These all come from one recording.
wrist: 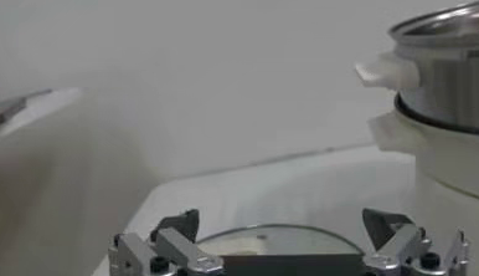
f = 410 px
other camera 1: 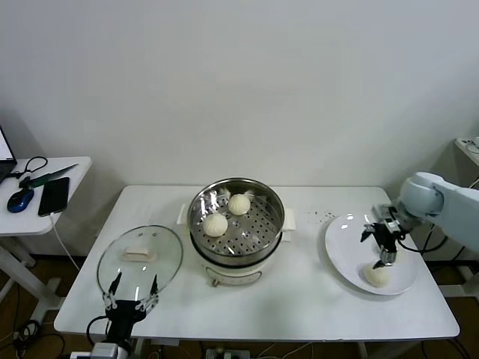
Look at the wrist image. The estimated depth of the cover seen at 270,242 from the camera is 49cm.
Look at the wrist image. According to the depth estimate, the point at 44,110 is 55cm from the camera.
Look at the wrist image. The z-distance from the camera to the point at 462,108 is 29cm.
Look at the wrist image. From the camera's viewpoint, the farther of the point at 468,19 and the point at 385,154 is the point at 385,154.
